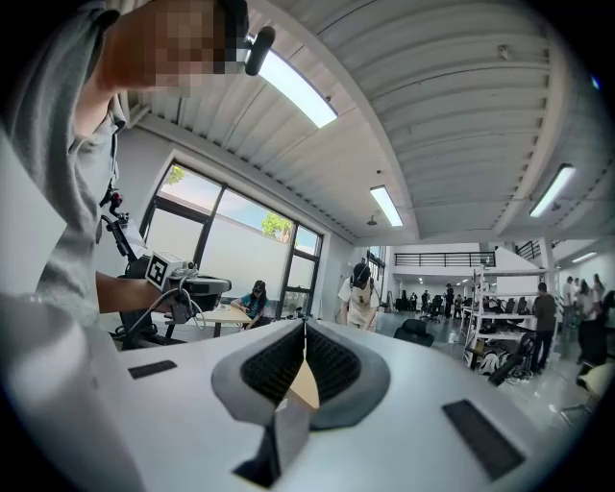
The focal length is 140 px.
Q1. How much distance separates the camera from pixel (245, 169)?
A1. 79.0 in

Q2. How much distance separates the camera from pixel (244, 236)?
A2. 97.0 in

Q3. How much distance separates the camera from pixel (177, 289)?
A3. 9.2 in

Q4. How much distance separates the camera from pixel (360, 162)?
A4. 65.5 in

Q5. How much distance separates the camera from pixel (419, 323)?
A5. 50.4 in

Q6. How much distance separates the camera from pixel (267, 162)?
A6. 78.5 in

